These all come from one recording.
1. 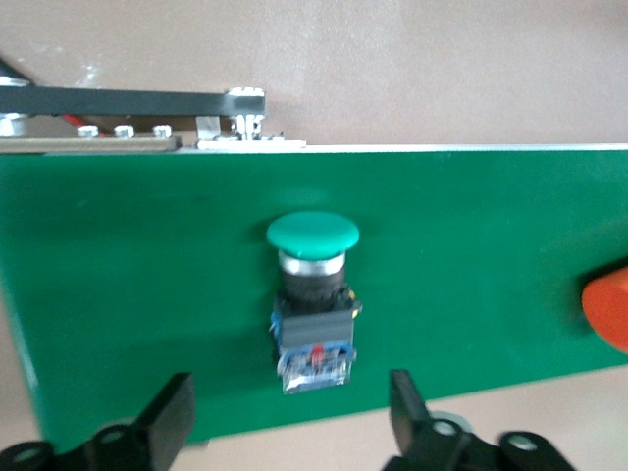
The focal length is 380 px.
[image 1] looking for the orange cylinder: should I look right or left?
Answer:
Right
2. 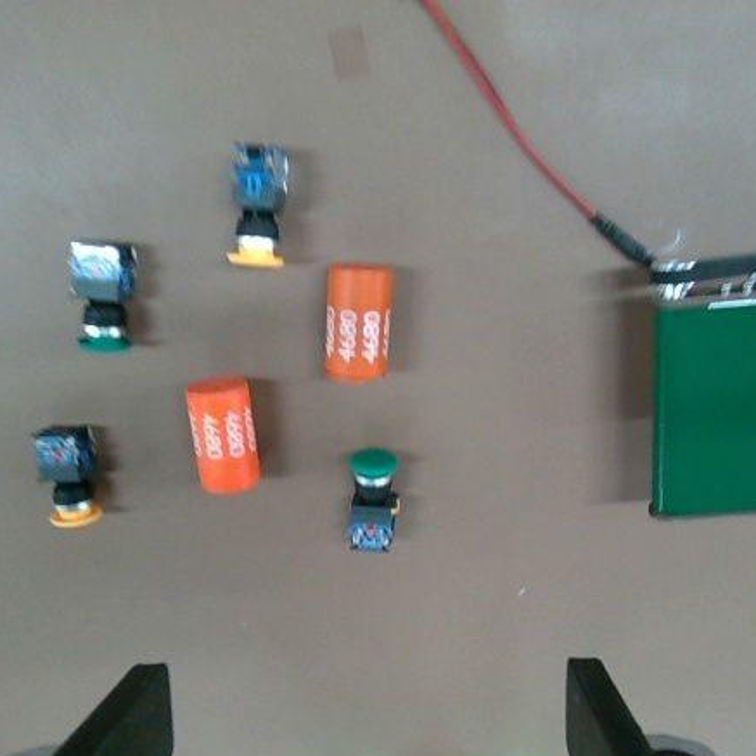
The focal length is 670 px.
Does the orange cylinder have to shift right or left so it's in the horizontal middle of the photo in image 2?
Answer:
Right
